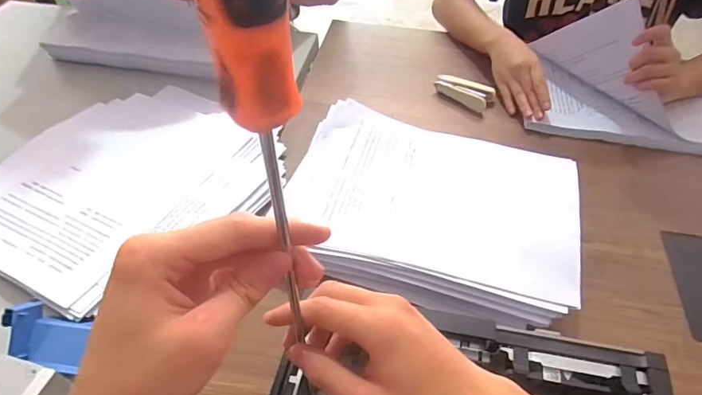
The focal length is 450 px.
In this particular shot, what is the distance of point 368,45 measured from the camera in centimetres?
85.1

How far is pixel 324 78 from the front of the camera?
29.80 inches

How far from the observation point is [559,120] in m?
0.690

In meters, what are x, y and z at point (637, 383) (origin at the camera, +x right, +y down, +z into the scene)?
(0.218, 0.141, 0.322)

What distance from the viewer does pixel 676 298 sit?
475 millimetres

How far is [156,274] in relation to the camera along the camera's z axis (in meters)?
0.203

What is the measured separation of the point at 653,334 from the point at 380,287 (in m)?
0.289

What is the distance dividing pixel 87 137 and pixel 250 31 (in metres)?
0.573

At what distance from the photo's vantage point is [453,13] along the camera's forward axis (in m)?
0.862

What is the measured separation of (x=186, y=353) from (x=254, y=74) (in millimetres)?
120

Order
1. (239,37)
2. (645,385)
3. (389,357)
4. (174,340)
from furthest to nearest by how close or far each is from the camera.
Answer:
1. (645,385)
2. (389,357)
3. (174,340)
4. (239,37)

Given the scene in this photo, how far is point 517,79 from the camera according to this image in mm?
701

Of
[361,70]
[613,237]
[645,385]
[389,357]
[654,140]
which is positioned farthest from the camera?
[361,70]

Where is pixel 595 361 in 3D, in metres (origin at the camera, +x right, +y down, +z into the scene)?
(0.190, 0.128, 0.332)

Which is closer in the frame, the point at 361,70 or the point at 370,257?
the point at 370,257

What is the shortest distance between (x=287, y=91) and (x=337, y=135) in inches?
15.93

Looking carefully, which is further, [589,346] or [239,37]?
[589,346]

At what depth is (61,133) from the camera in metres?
0.630

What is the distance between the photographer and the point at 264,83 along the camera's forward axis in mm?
156

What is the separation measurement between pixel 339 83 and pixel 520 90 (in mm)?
286

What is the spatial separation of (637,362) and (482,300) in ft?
0.508

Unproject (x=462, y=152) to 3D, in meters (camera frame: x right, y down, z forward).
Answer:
(0.145, -0.057, 0.581)

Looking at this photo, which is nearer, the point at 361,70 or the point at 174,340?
the point at 174,340
